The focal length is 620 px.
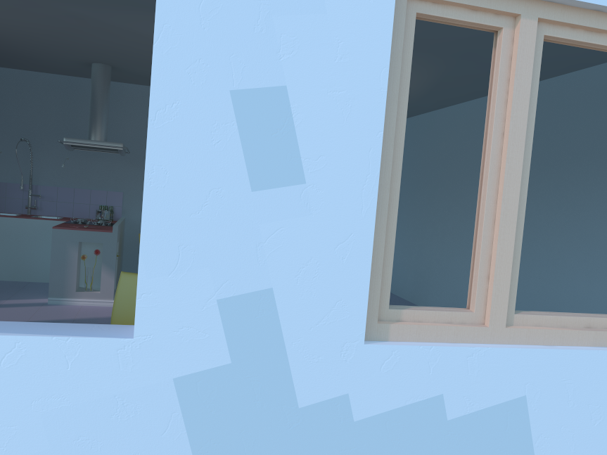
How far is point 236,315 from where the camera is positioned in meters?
2.01

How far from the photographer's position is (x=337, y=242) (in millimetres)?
2072

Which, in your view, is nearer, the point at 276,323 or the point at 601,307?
the point at 276,323

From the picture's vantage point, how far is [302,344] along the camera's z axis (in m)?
2.06

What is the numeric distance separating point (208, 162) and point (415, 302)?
641 cm

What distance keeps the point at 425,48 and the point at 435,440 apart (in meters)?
3.65

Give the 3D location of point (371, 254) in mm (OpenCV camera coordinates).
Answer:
(228, 90, 2103)

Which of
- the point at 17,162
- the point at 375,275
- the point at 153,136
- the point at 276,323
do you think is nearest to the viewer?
the point at 153,136

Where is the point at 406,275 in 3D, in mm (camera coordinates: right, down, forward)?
(1392, 648, 8416)

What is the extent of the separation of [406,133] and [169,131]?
7251 millimetres

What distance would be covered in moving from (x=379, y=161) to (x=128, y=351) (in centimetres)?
101

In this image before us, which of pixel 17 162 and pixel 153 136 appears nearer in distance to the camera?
pixel 153 136

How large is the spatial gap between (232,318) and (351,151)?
0.67 meters

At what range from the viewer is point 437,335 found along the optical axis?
7.36 feet

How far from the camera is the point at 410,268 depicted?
8.28 meters

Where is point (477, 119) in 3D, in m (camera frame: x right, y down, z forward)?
(1.91, -1.19, 6.87)

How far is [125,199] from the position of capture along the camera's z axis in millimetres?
8058

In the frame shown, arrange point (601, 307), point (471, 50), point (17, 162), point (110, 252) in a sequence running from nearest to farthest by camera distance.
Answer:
point (601, 307)
point (471, 50)
point (110, 252)
point (17, 162)

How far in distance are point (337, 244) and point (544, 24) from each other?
1.14 meters

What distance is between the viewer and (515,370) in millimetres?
2264

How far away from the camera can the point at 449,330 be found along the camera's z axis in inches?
88.7

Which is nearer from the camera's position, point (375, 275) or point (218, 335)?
point (218, 335)

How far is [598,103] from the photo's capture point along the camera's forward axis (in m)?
4.98
